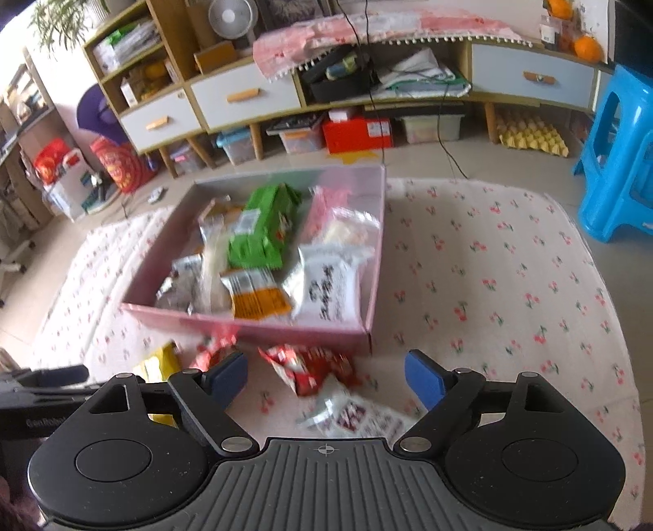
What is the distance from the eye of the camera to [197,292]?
0.917 ft

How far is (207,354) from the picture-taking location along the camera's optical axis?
0.226 m

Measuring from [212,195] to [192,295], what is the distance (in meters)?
0.159

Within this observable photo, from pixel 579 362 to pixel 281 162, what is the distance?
1073mm

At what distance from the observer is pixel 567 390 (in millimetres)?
173

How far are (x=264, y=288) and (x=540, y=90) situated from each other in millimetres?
1032

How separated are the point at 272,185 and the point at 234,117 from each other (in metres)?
0.813

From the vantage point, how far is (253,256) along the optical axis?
281 millimetres

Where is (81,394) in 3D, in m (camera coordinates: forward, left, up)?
(0.128, 0.146, -0.067)

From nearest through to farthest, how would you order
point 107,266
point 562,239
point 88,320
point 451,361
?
point 451,361 < point 562,239 < point 88,320 < point 107,266

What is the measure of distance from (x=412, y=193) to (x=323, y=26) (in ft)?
2.503

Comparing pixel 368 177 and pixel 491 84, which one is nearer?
pixel 368 177

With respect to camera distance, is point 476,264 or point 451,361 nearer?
point 451,361

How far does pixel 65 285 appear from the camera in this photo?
393 millimetres

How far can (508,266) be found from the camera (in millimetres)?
252

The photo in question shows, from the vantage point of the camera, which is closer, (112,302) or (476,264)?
(476,264)

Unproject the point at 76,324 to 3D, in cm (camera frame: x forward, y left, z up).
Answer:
(32.8, 36.4, -6.2)

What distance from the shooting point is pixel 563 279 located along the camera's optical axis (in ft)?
0.748

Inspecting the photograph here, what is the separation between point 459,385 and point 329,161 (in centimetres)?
100.7

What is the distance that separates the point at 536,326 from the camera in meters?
0.212

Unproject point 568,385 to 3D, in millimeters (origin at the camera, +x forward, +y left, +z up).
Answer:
(175, -190, -82)

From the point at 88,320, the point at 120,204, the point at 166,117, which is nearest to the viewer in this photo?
the point at 88,320

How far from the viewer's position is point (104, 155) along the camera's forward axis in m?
1.088
